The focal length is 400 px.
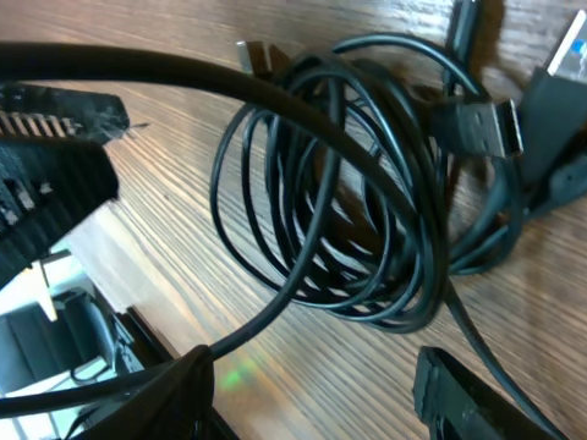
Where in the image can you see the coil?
(332,194)

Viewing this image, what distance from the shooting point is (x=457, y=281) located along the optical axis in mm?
131

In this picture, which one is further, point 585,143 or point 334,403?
point 334,403

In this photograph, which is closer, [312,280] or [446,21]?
[446,21]

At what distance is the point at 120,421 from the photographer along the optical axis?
6.1 centimetres

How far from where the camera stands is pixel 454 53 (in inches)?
4.13

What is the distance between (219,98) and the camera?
0.203m

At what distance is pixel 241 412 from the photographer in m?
0.320

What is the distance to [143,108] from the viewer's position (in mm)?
270

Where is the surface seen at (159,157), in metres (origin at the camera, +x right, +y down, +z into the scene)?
(-0.091, -0.043, 0.277)

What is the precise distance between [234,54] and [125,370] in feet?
1.269

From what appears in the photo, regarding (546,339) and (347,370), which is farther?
(347,370)

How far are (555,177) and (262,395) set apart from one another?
24.5 centimetres

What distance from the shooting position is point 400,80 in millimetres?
124

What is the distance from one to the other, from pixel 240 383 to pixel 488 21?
0.283 m

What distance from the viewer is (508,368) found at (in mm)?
127

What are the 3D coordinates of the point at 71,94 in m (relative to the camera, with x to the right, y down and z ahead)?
(-0.099, -0.056, 0.184)

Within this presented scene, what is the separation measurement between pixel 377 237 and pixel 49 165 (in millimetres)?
106
